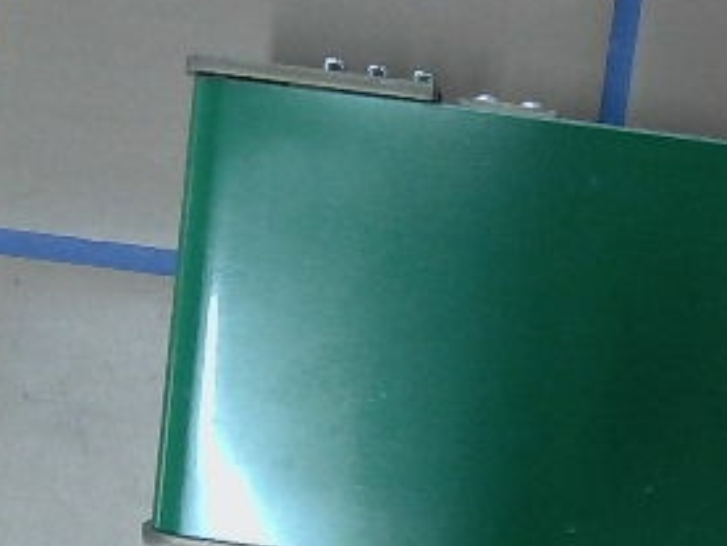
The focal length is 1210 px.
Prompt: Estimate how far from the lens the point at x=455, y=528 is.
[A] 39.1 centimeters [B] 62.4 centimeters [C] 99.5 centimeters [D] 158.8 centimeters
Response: A

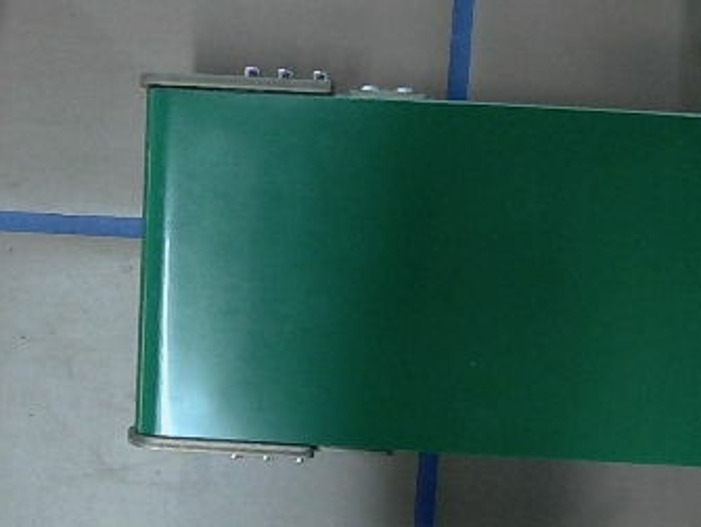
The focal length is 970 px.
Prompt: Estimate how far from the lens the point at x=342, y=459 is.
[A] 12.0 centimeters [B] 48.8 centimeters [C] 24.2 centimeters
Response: B

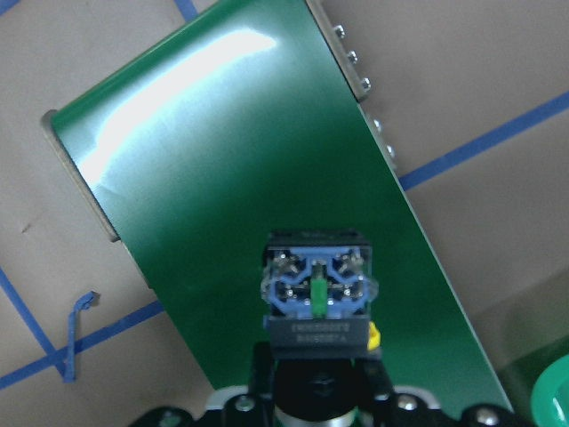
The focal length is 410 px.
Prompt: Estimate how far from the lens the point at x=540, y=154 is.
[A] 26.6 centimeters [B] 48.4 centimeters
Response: A

